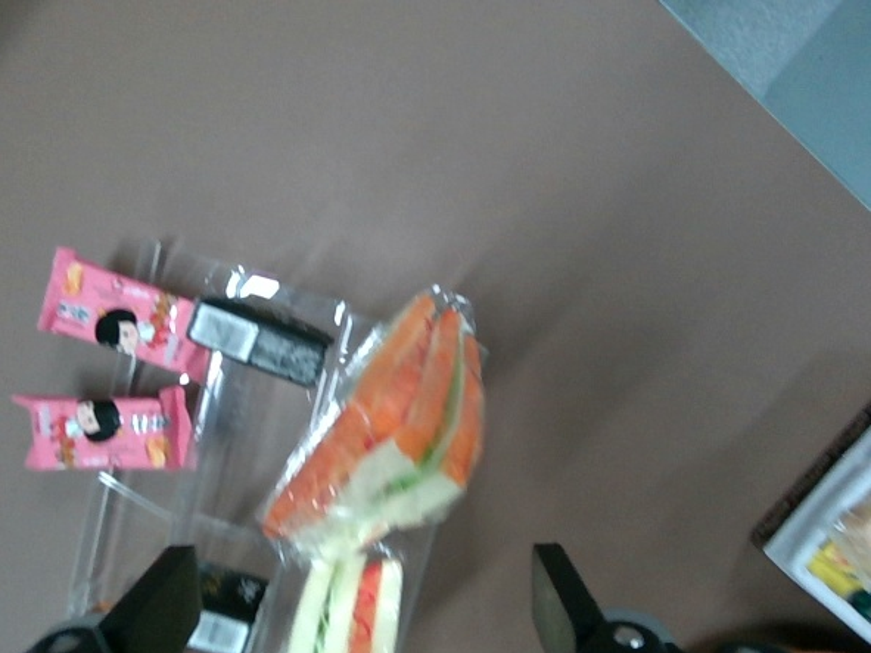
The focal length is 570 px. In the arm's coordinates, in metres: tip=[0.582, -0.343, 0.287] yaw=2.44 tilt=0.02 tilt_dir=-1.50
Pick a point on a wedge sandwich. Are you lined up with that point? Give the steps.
Wedge sandwich: at (348, 640)
Going straight down, the gripper lands at: (382, 482)
Offset right in the image ≈ -0.023 m
Offset up in the image ≈ -0.101 m
Image right, in the arm's axes = (cos(yaw), sin(yaw)) = (cos(2.44), sin(2.44)) = (-0.764, 0.645)
Image up, in the arm's axes = (-sin(yaw), cos(yaw)) = (-0.645, -0.764)
Move = offset right * image right + offset up * image up = -0.023 * (-0.764, 0.645) + (-0.101) * (-0.645, -0.764) = (0.083, 0.062) m
New position = tip + move = (0.582, -0.343) + (0.083, 0.062) = (0.665, -0.281) m
Length of the move = sqrt(0.083^2 + 0.062^2) = 0.104 m
Lined up (within 0.02 m)? 0.104 >= 0.02, so no
